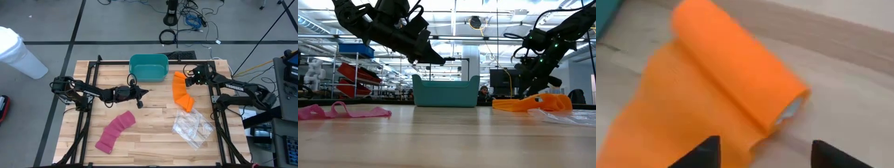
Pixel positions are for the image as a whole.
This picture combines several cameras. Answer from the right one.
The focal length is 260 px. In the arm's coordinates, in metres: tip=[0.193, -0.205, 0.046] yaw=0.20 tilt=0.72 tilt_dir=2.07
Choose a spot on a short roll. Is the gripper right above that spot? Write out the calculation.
Short roll: pixel (738, 60)
Spot straight below the gripper: (782, 161)
Error right in the image ≈ -0.019 m
Error up in the image ≈ 0.056 m
Image right, in the arm's axes = (cos(yaw), sin(yaw)) = (cos(0.20), sin(0.20)) = (0.980, 0.199)
Image up, in the arm's axes = (-sin(yaw), cos(yaw)) = (-0.199, 0.980)
Move = error right × image right + error up × image up = -0.019 × (0.980, 0.199) + 0.056 × (-0.199, 0.980) = (-0.030, 0.051) m
New position = tip + move = (0.193, -0.205) + (-0.030, 0.051) = (0.163, -0.154) m
Length of the move = √((-0.030)² + 0.051²) = 0.059 m
Lined up (within 0.02 m)? 0.059 ≥ 0.02, so no
